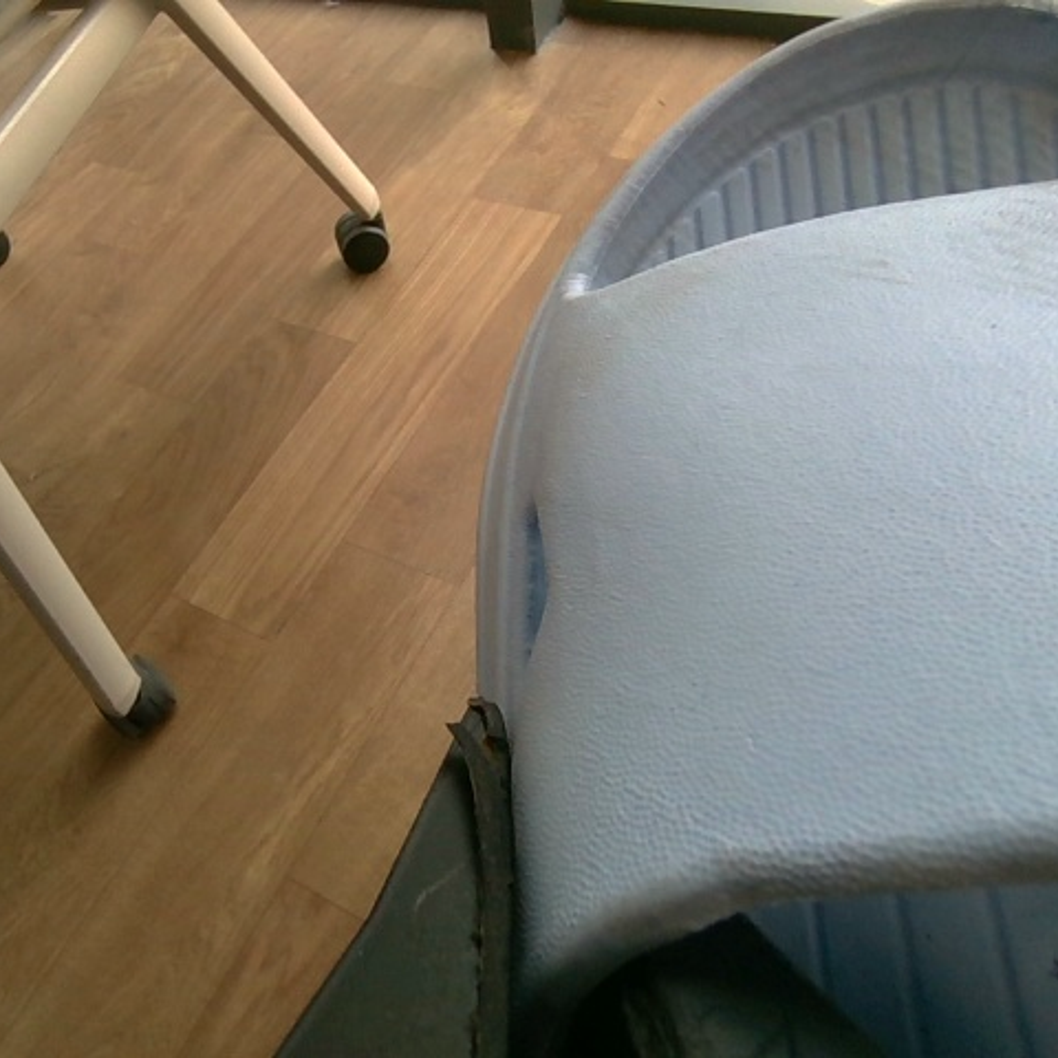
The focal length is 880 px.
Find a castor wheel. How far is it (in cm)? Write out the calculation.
Position in the image: (360, 236)
Endpoints: (355, 215), (372, 272)
Span in the image = sqrt((372 - 355)**2 + (272 - 215)**2) = 59 px
Real span ~ 5.4 cm
Depth = focal length * real span / span in the image = 880 * 5.4 / 59 = 80.5 cm
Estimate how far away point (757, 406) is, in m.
0.076
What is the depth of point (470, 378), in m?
0.746
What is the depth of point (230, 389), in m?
0.805
